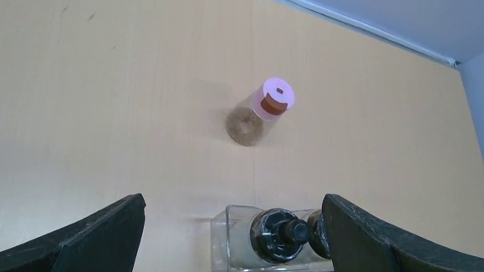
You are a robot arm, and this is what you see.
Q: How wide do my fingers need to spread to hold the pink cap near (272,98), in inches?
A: 2 inches
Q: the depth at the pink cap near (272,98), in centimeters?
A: 41 centimeters
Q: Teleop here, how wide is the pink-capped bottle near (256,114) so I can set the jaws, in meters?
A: 0.05 meters
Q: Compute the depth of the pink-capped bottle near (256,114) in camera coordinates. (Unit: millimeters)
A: 429 millimeters
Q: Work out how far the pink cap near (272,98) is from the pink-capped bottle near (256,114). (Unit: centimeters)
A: 3 centimeters
